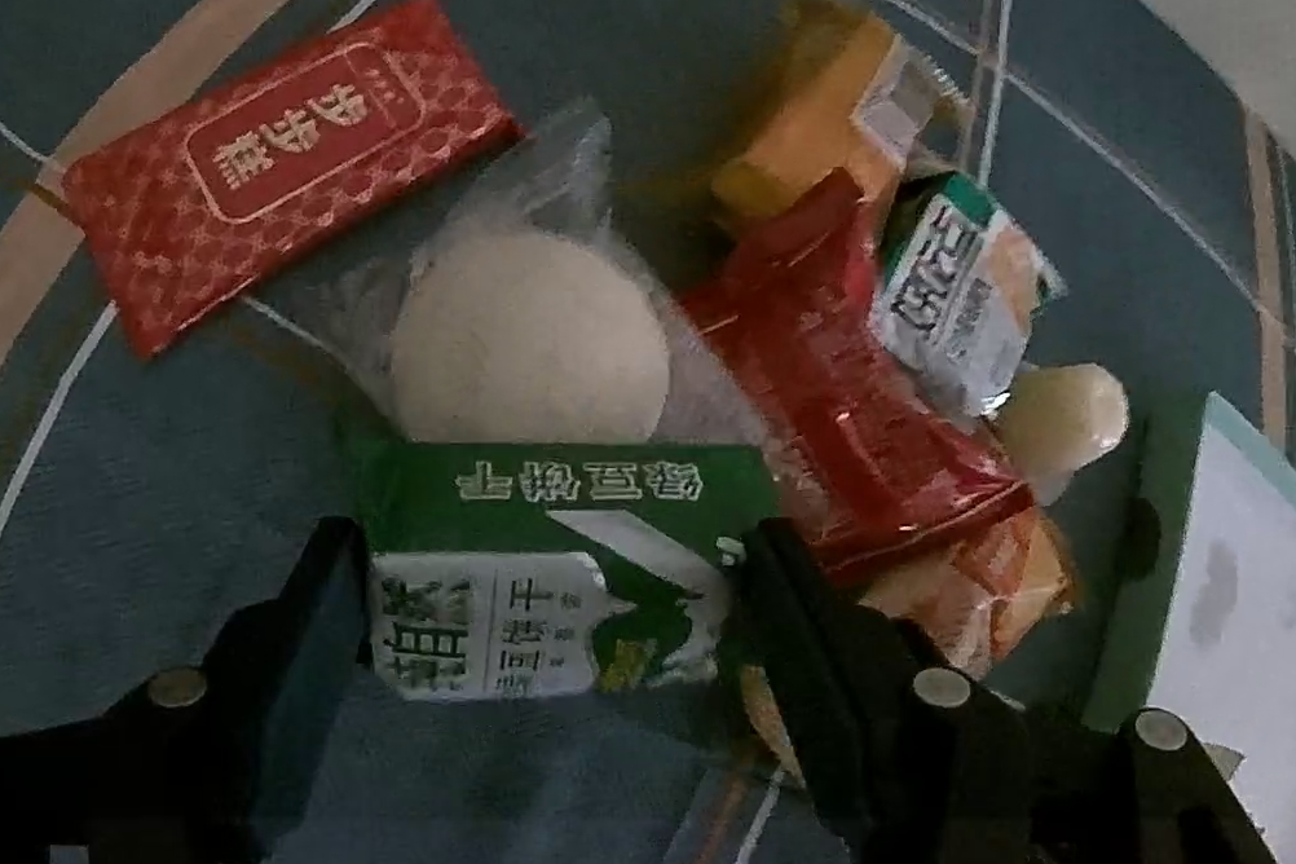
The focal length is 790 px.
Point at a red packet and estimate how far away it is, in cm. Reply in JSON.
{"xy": [219, 193], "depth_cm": 18.3}
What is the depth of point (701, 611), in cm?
11.2
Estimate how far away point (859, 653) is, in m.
0.080
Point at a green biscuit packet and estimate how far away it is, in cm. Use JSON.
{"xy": [528, 572], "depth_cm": 10.4}
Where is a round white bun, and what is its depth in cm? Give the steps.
Location: (521, 338)
Endpoints: (393, 334), (665, 337)
Size in pixels = √((665 - 393)² + (337 - 334)²) = 272 px
True size ≈ 5.2 cm
Depth = focal length · true size / size in pixels = 790 · 5.2 / 272 = 15.1 cm
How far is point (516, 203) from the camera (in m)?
0.160
